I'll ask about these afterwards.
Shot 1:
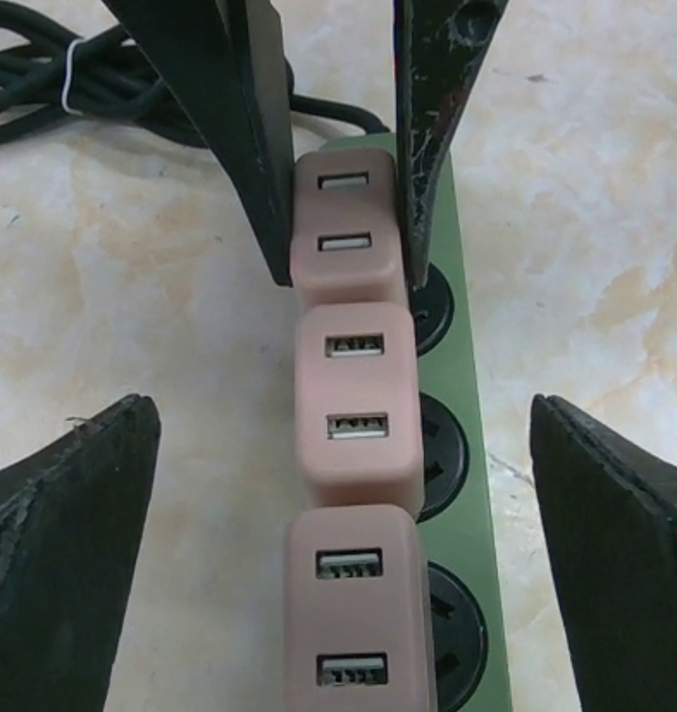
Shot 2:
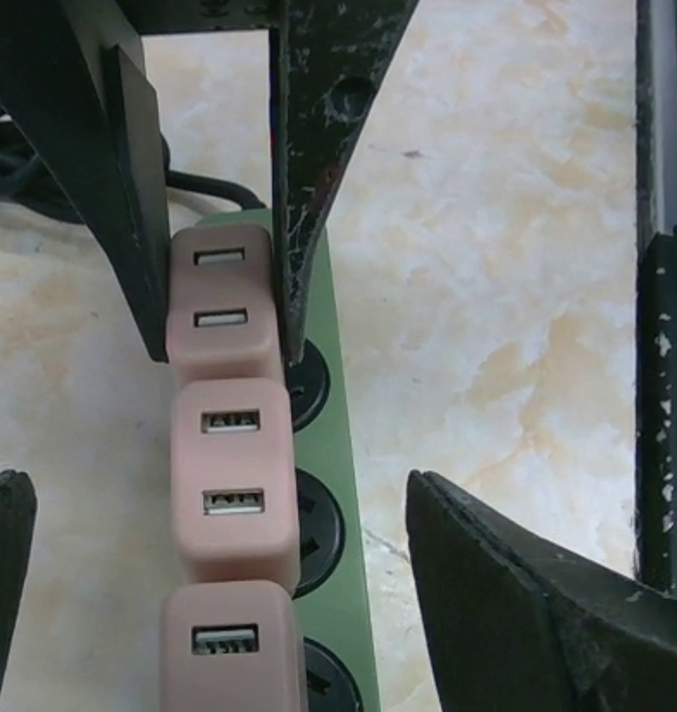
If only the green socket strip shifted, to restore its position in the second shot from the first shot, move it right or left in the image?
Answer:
left
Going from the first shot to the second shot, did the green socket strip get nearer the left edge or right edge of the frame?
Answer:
left edge
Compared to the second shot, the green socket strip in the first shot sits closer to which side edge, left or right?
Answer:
right
